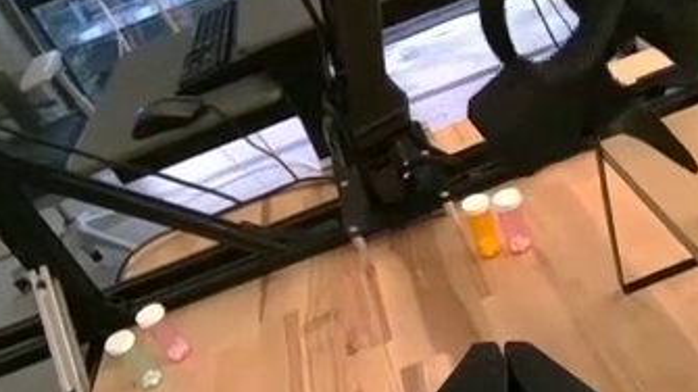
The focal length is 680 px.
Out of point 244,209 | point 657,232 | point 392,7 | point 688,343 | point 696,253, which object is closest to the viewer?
point 696,253

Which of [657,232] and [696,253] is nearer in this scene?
[696,253]

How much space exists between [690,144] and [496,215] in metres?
0.229

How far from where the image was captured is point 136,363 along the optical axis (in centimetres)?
68.4

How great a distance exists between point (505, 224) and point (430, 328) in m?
0.125

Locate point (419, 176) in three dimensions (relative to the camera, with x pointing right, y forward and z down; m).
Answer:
(0.082, 0.758, -0.021)

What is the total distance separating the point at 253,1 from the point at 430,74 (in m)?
2.049

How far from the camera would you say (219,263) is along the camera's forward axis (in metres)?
0.798

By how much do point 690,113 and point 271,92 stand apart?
0.739m

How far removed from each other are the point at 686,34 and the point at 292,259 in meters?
0.549

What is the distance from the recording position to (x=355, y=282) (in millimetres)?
696

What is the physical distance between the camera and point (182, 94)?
3.782ft

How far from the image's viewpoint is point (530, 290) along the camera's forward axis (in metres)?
0.587

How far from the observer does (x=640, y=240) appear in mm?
582

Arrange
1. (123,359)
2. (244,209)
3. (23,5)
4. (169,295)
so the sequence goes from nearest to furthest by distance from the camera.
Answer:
(123,359)
(169,295)
(244,209)
(23,5)

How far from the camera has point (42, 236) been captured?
2.398ft

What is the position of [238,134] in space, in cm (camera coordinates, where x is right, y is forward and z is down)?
(-16.4, 108.9, -9.2)

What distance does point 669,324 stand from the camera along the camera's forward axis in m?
0.494

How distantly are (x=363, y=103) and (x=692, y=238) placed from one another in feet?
1.226

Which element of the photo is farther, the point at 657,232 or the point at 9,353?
the point at 9,353

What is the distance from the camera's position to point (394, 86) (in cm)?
67.0

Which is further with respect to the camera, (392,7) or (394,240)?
(392,7)

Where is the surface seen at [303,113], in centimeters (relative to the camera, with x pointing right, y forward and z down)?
(-6.6, 109.0, -12.6)
